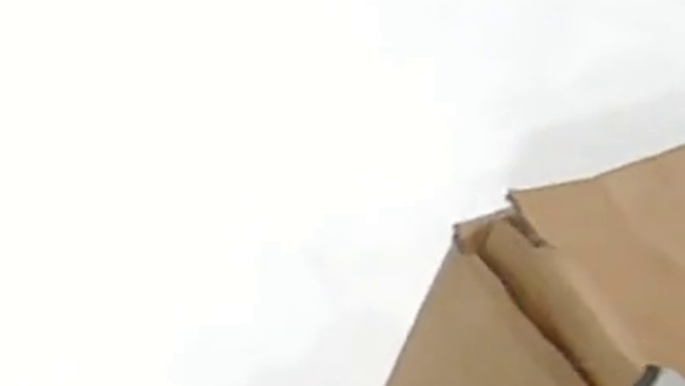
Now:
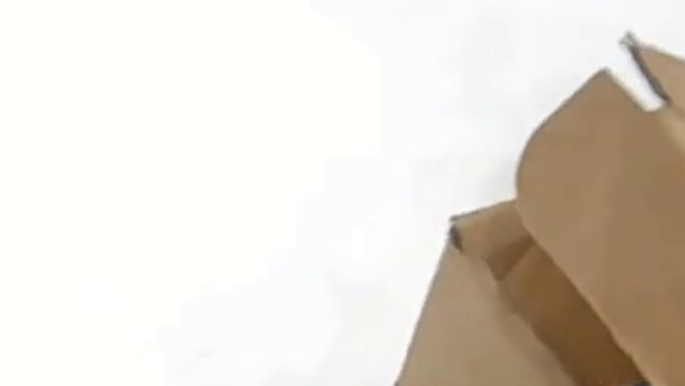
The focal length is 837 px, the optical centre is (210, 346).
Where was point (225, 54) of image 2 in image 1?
[265, 32]
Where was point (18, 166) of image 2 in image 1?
[62, 122]
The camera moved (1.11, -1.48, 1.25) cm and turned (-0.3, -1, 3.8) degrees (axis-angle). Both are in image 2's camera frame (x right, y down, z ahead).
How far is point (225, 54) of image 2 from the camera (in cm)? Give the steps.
In image 1: (265, 32)
Lens distortion: small
With the camera's turn undone = (265, 32) rotated by (0.3, 1, -3.8) degrees = (259, 23)
Parallax in x = 259 - 225 = 34 px
Pixels from centre = 259 - 210 = 49 px
Depth = (focal length * move right - pixels from centre * move ahead) / parallax = (837 * 1.11 - 49 * 1.25) / 34 = (929.07 - 61.25) / 34 = 867.82 / 34 = 25.5 cm
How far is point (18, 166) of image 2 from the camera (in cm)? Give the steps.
In image 1: (62, 122)
Lens distortion: small
With the camera's turn undone = (62, 122) rotated by (0.3, 1, -3.8) degrees = (62, 128)
Parallax in x = 62 - 18 = 44 px
Pixels from centre = 62 - 210 = -148 px
Depth = (focal length * move right - pixels from centre * move ahead) / parallax = (837 * 1.11 - (-148) * 1.25) / 44 = (929.07 - (-185)) / 44 = 1114.07 / 44 = 25.3 cm
